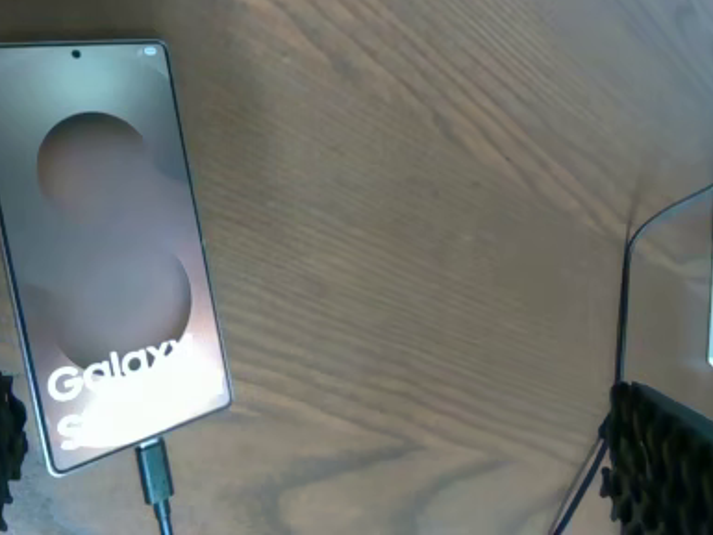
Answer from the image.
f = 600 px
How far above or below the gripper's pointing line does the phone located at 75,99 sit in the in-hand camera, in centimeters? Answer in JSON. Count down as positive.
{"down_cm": -0.6}
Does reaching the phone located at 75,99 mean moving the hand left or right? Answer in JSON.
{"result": "left"}
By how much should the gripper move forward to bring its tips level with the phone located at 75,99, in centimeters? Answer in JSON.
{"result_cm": 15.6}
